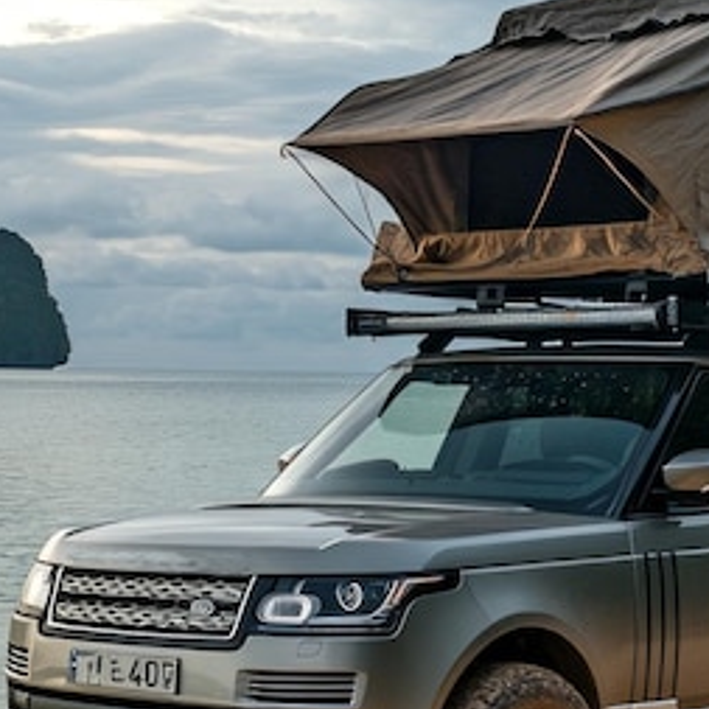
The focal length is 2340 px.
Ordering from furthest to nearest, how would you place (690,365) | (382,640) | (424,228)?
1. (424,228)
2. (690,365)
3. (382,640)

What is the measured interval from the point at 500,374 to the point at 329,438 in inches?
27.6

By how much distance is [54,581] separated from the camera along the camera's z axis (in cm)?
806

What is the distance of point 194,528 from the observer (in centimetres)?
785

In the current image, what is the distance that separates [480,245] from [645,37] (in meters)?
1.13

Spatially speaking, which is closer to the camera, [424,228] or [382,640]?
[382,640]

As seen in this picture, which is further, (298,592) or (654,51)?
(654,51)

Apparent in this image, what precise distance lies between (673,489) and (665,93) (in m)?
1.92

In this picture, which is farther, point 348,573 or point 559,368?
point 559,368

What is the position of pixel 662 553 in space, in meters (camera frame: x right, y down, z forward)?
(1.08, 0.70, 8.21)

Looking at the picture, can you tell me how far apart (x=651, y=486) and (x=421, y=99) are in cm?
258

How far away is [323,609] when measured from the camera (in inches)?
290

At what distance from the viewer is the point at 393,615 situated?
24.1 ft

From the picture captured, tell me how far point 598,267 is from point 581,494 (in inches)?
57.6

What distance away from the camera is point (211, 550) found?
7607 millimetres

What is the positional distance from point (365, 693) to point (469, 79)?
3708mm

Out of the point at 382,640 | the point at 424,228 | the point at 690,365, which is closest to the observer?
the point at 382,640

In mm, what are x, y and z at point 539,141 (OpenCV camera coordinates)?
(798, -919, 10061)

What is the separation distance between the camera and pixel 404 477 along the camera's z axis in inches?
341

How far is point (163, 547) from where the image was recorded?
774cm

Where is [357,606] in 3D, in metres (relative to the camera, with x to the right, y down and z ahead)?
(0.01, 0.79, 7.36)

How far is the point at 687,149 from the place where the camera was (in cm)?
931

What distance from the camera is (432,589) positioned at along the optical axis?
7397mm
